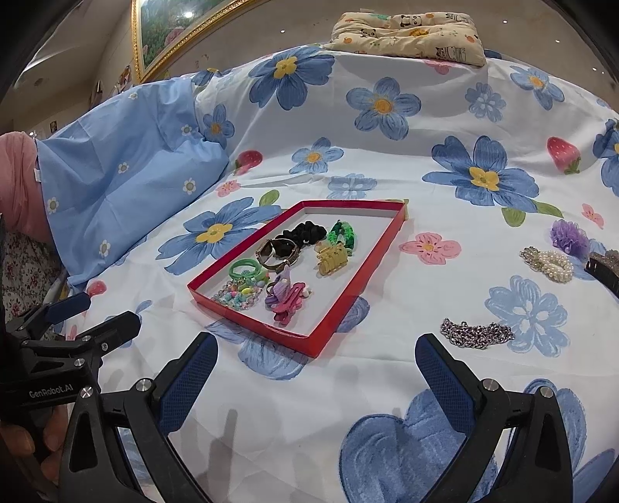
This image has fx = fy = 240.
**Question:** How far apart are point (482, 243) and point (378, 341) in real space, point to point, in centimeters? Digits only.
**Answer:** 21.8

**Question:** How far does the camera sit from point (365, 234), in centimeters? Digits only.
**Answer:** 35.5

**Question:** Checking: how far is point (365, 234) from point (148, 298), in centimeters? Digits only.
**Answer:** 35.4

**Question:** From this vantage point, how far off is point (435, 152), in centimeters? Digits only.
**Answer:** 47.2

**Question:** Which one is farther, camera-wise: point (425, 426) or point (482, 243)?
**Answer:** point (482, 243)

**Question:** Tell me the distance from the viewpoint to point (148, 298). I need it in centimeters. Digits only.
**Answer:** 30.3

